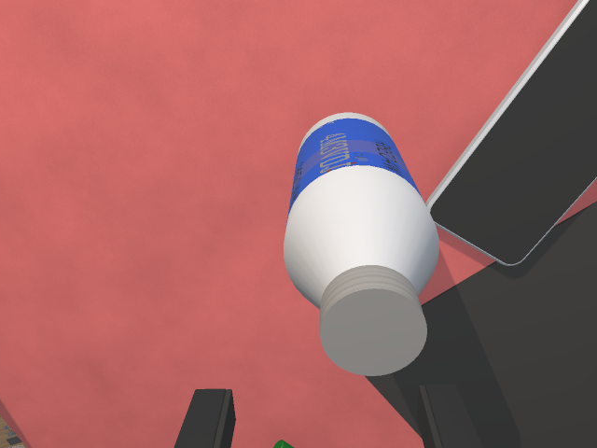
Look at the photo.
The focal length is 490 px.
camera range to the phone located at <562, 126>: 262 mm
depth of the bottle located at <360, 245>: 154 mm
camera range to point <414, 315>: 136 mm
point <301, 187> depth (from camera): 196 mm
